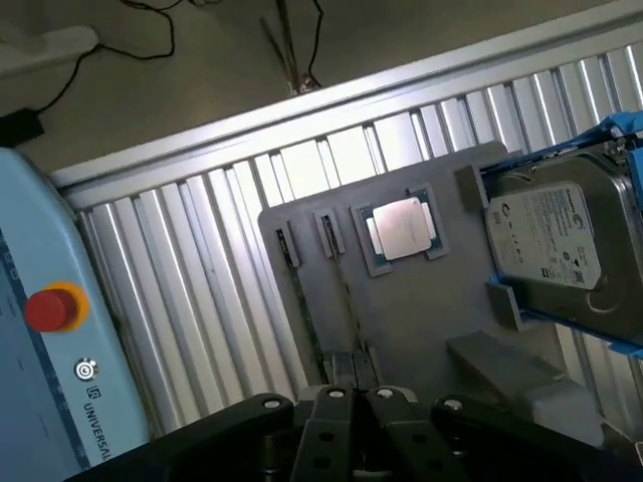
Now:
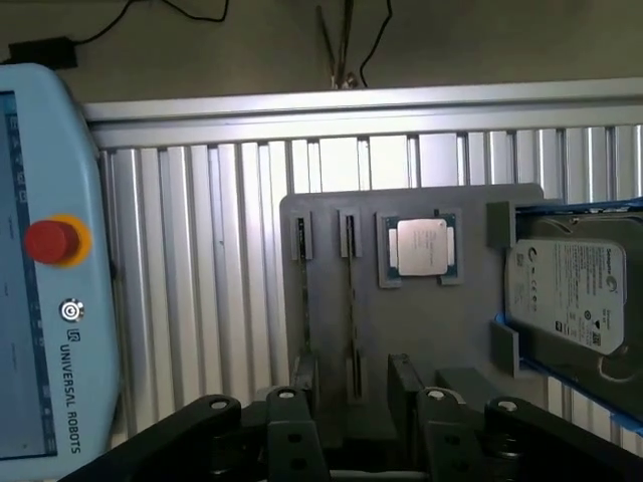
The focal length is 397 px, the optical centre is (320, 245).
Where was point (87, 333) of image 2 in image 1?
[106, 388]
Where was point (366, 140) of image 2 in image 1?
[324, 139]
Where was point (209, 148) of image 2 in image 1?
[178, 184]
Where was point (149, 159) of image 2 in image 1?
[125, 209]
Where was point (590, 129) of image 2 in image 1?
[535, 75]
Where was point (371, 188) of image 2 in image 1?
[340, 184]
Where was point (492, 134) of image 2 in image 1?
[443, 103]
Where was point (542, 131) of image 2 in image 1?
[489, 89]
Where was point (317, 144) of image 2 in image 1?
[280, 155]
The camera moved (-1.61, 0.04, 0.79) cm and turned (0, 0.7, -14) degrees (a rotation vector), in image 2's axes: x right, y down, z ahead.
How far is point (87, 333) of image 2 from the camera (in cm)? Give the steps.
In image 1: (106, 388)
Lens distortion: small
Without the rotation = (106, 388) rotated by (0, -0.7, 14) degrees = (71, 332)
Parallax in x = 71 - 87 = -16 px
Pixels from centre = 71 - 320 = -249 px
Depth = (focal length * move right - pixels from centre * move ahead) / parallax = (397 * (-1.61) - (-249) * 0.79) / (-16) = (-639.17 - (-196.71)) / (-16) = -442.46 / (-16) = 27.7 cm
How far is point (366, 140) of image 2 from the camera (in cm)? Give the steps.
In image 1: (324, 139)
Lens distortion: small
Without the rotation = (324, 139) rotated by (0, -0.7, 14) degrees = (345, 143)
Parallax in x = 345 - 366 = -21 px
Pixels from centre = 345 - 320 = 25 px
Depth = (focal length * move right - pixels from centre * move ahead) / parallax = (397 * (-1.61) - 25 * 0.79) / (-21) = (-639.17 - 19.75) / (-21) = -658.92 / (-21) = 31.4 cm
